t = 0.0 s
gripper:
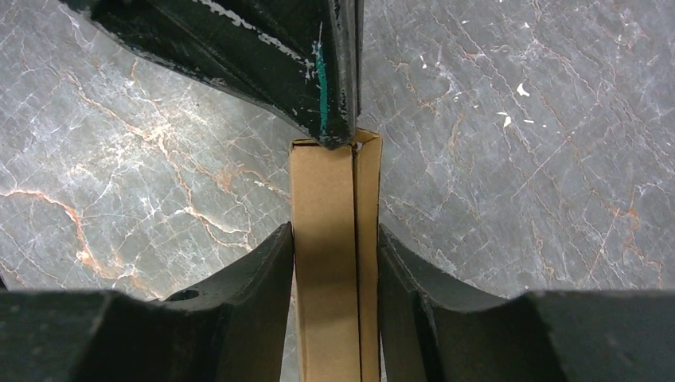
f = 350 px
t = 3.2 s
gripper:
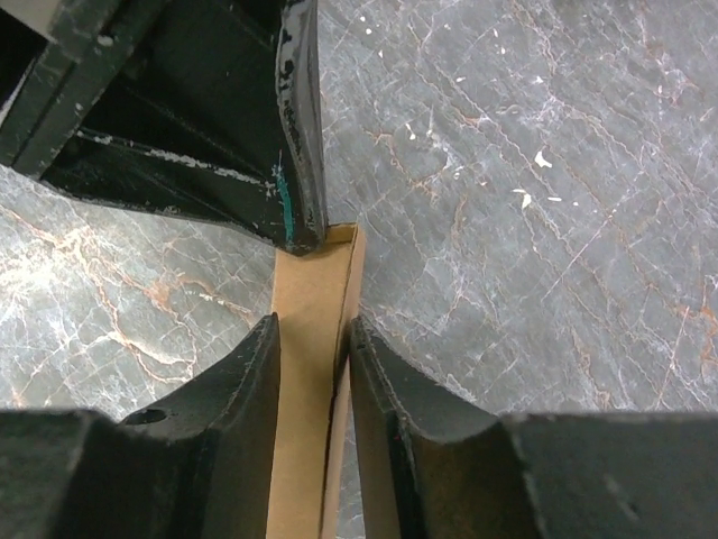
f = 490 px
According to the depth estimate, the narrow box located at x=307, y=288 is 154 millimetres from the camera.
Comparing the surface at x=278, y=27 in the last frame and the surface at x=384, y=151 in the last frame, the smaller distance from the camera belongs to the surface at x=278, y=27 in the last frame.
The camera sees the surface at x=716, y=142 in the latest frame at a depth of 307 millimetres.
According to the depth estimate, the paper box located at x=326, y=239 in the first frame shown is 139 millimetres from the camera.
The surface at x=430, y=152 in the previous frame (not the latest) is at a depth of 235 millimetres.
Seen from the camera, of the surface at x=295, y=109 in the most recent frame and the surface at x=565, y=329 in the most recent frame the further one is the surface at x=565, y=329 in the most recent frame.
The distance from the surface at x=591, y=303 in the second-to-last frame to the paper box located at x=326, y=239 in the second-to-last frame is 110 millimetres.
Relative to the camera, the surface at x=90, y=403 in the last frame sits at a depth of 212 millimetres.
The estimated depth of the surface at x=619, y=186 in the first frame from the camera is 262 millimetres.
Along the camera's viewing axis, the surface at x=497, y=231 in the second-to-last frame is 246 millimetres out.
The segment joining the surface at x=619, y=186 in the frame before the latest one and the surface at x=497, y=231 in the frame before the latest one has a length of 108 millimetres.
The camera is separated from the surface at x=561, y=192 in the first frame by 253 millimetres.
